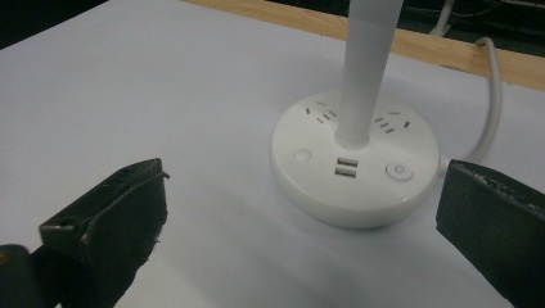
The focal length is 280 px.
How much more distant from the viewpoint is the slim upright stem at (365,66) than the surface at (496,240)?
7.7 centimeters
How much distance lies between the surface at (400,104) and the slim upright stem at (365,66), point to point?
9.0 centimeters
Let me know whether the wooden edge strip at (451,48) is farther from the camera than 50 centimeters.
no
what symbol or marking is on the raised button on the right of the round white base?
a small power symbol
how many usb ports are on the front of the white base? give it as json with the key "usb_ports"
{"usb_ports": 2}
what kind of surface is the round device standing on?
a plain white tabletop
